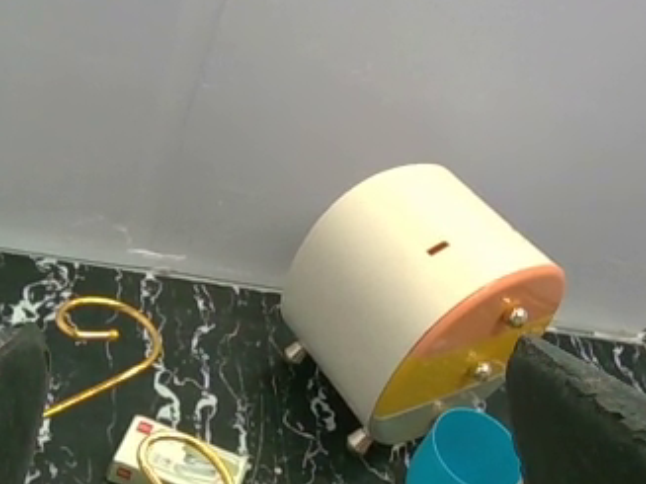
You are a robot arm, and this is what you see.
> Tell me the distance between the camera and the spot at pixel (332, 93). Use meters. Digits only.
0.831
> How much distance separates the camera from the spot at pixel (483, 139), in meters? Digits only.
0.903
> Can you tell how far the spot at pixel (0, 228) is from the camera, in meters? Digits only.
0.848
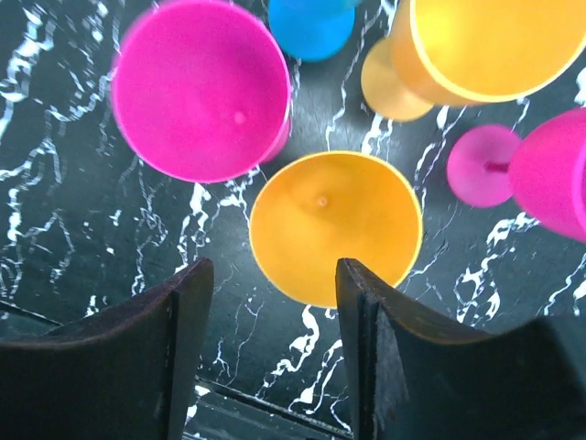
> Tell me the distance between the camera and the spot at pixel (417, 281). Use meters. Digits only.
0.354
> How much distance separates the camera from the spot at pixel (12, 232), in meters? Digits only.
0.352
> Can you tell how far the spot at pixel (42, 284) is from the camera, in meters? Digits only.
0.362
